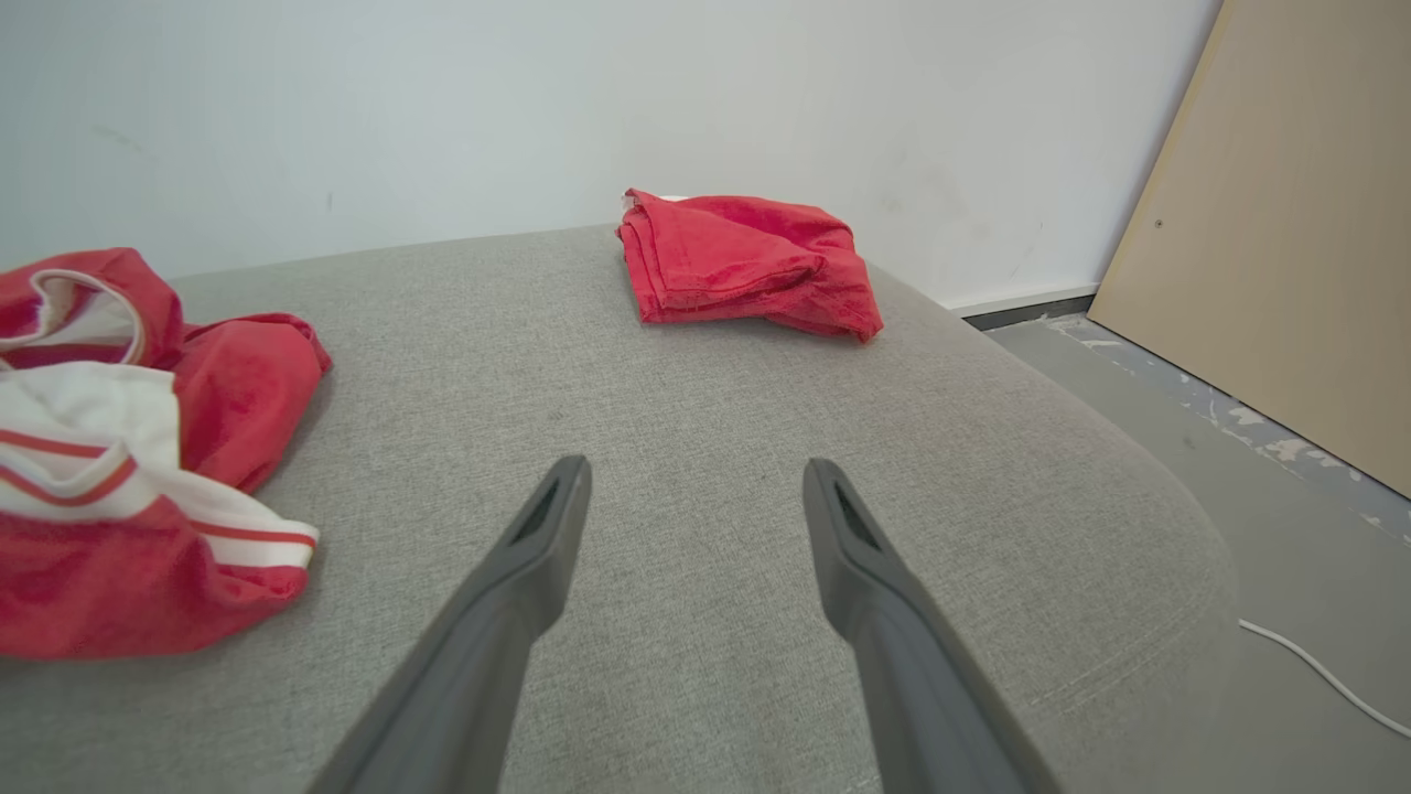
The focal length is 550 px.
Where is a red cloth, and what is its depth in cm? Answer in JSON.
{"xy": [732, 255], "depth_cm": 32.1}
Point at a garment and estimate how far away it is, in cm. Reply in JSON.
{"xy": [154, 404], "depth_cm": 17.8}
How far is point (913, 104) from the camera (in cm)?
78.4
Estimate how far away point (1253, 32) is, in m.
0.791
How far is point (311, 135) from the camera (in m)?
0.546
